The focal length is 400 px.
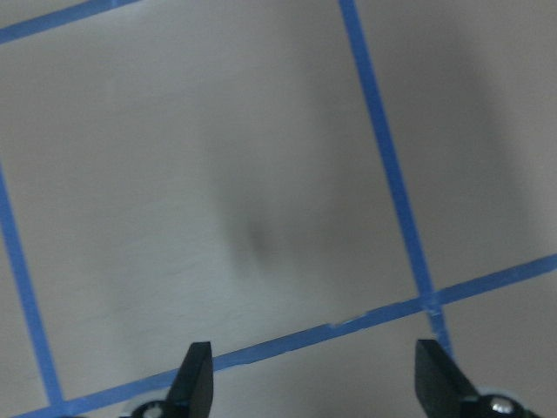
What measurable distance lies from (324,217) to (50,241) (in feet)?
0.564

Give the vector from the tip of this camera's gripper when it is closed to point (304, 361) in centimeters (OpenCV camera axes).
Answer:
(0.2, 3.7, 9.2)

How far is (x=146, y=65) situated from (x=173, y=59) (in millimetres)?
17

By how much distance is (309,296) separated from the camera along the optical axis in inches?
9.96

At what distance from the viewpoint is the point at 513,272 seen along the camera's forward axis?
254 millimetres

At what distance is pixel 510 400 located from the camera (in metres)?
0.106

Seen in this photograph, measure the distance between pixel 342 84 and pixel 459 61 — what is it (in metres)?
0.075

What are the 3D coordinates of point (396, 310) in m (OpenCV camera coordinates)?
(0.072, 0.062, 0.253)

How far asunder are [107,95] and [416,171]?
200mm

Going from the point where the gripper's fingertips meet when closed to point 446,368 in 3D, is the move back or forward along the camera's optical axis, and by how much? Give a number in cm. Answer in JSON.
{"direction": "back", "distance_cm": 3.5}

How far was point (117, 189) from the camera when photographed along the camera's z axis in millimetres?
253

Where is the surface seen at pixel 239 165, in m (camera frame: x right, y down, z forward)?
(-0.026, -0.028, 0.254)

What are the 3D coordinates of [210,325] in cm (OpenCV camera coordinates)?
(-4.4, 7.2, 25.2)

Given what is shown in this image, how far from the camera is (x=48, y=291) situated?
0.827 feet

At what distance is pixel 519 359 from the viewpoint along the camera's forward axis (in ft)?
0.831

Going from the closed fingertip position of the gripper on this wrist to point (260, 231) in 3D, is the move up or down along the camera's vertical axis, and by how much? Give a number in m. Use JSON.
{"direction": "up", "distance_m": 0.045}

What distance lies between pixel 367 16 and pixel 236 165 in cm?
12.6

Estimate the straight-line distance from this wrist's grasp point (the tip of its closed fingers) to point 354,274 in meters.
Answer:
0.101

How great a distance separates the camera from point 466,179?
0.254m

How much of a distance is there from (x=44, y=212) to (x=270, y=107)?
6.13 inches

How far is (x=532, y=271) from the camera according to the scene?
25.4 cm

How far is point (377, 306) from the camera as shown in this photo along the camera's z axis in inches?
9.97
